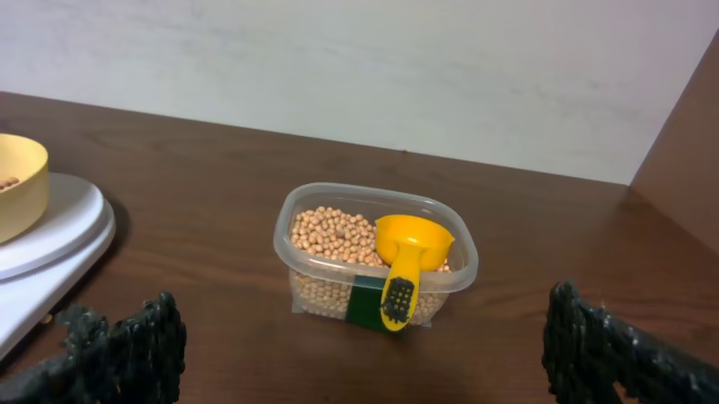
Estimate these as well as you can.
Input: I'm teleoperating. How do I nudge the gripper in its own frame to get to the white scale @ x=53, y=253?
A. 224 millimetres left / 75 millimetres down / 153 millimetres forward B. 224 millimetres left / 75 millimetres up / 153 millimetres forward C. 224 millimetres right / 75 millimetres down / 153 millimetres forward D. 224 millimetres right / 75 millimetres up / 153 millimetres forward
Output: A
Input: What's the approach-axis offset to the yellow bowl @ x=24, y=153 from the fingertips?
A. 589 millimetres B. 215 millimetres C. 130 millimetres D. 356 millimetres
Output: B
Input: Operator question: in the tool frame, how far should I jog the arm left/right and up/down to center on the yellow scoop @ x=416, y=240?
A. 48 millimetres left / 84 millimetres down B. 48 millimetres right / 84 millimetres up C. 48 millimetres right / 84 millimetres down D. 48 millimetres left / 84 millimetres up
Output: C
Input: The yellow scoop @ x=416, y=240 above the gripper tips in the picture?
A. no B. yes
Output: B
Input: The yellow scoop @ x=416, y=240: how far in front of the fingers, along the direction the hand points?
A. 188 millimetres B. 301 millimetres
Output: A
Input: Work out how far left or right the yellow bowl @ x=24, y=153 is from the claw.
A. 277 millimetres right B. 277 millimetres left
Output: B
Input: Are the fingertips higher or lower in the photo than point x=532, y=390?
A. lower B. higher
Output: B
